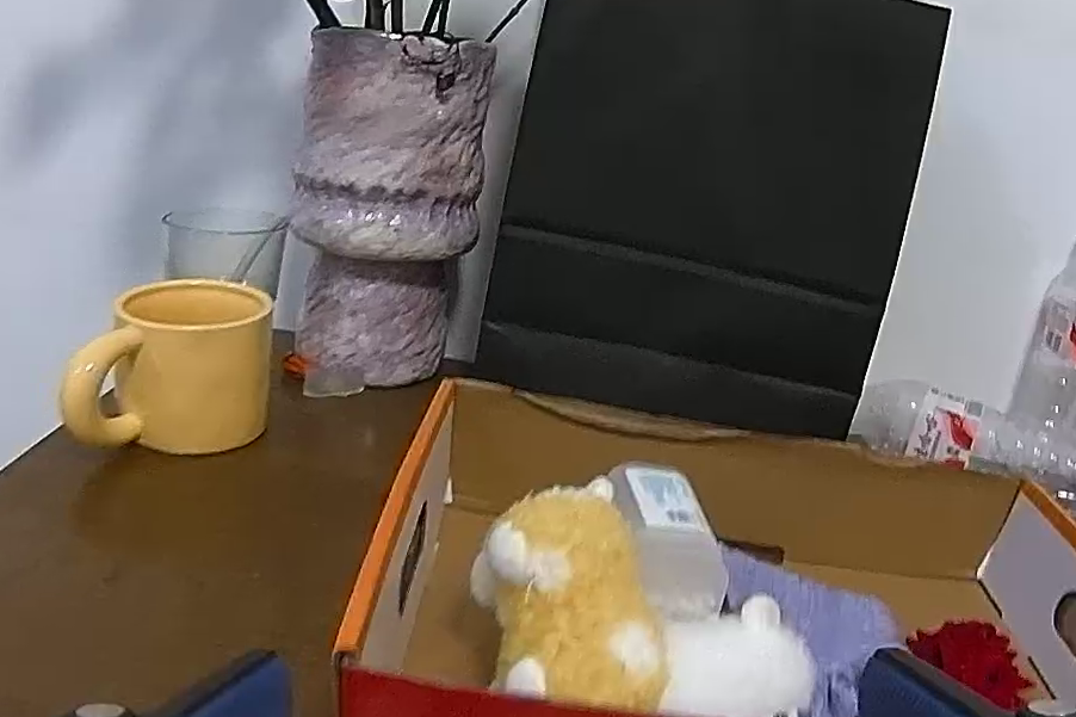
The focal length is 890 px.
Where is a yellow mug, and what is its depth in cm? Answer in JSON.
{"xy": [189, 346], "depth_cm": 44.5}
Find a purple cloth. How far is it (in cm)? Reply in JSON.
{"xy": [845, 626], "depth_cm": 41.0}
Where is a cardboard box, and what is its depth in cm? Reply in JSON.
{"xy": [944, 545], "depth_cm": 47.7}
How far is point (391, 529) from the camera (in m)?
0.302
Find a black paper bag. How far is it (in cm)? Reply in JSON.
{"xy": [718, 142], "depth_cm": 52.8}
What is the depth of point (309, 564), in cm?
40.1
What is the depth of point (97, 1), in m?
0.614
